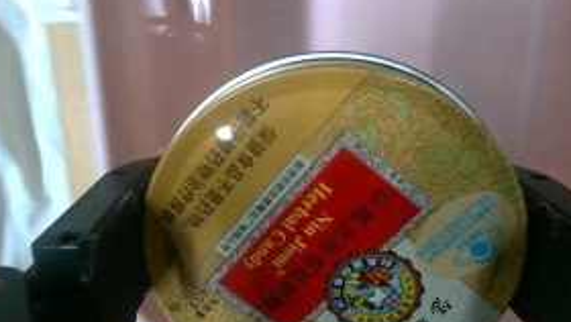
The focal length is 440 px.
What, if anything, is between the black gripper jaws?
The gripper has a round, gold-coloured container between its jaws.
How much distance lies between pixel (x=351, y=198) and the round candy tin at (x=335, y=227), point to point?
0.006 m
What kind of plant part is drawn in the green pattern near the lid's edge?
Leaves
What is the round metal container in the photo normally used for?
Holding herbal candy
